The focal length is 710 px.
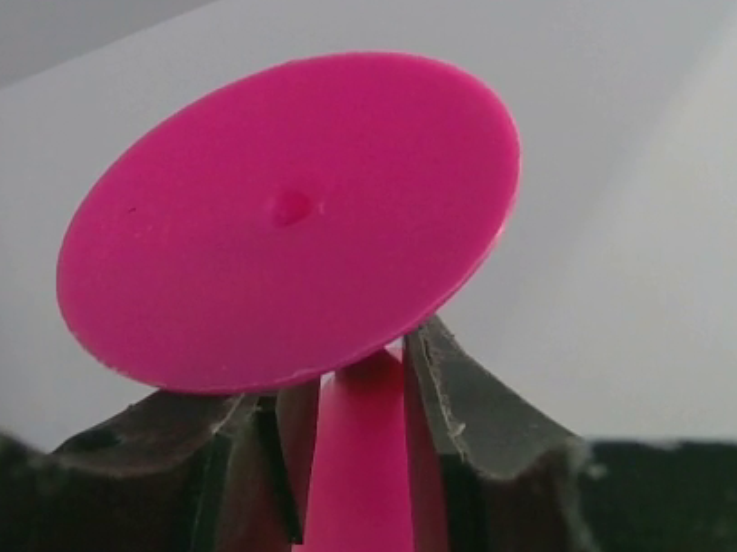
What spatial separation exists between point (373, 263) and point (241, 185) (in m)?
0.028

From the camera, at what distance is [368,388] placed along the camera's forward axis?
0.434 feet

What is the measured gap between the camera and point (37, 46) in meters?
0.740

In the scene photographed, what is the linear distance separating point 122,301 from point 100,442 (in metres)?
0.028

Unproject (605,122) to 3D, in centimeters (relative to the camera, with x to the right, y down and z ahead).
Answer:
(25.0, -16.2, 73.2)

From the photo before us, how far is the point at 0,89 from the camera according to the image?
79.3 centimetres

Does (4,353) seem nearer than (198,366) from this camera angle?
No

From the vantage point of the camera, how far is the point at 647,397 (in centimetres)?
72.5

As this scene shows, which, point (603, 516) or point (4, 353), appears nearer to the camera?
point (603, 516)

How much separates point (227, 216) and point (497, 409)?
47 millimetres

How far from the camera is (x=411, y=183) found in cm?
9.7

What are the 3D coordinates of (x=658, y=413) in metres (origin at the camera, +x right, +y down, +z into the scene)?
(0.295, 0.140, 0.725)

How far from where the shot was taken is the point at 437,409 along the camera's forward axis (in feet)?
0.282

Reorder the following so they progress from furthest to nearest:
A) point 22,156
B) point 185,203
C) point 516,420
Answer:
point 22,156 > point 185,203 > point 516,420

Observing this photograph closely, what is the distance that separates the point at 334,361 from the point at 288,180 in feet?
0.107

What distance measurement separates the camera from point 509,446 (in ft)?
0.238

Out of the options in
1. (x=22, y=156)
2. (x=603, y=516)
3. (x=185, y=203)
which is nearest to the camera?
(x=603, y=516)

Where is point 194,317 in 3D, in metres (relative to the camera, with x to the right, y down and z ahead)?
(-0.022, 0.005, 0.093)

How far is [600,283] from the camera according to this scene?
731 millimetres

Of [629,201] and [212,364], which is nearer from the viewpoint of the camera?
[212,364]

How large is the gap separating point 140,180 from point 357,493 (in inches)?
2.63

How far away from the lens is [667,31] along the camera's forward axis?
0.727 metres

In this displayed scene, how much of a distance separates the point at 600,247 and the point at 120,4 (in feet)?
1.829
